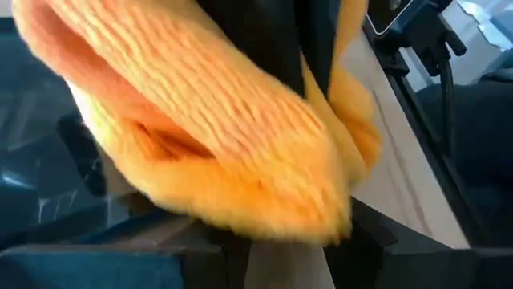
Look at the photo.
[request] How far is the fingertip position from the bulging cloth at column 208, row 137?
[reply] ~5.1 cm
